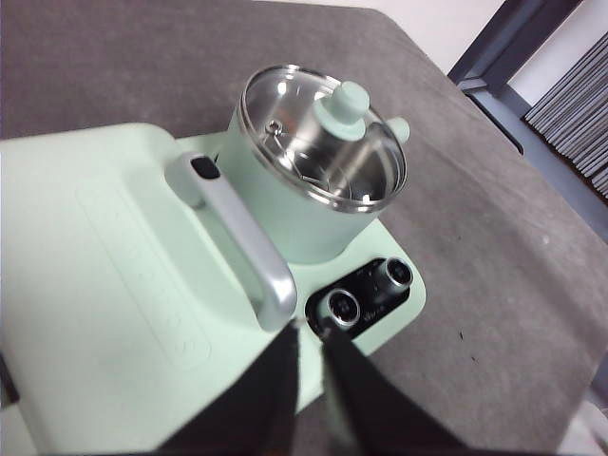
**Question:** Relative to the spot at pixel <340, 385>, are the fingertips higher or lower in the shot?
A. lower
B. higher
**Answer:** B.

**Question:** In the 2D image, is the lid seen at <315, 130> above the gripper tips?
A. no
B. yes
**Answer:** B.

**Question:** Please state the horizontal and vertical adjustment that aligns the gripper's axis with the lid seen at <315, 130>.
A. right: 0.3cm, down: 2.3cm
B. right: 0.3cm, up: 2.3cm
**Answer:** B.

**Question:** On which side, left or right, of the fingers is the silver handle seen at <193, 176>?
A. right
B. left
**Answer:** B.

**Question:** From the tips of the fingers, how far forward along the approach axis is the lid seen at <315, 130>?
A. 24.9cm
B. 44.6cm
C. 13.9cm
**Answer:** A.

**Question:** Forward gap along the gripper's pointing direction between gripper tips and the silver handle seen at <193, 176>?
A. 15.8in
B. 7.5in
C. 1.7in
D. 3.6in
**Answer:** B.

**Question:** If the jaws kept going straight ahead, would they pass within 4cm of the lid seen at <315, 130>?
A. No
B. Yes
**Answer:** B.

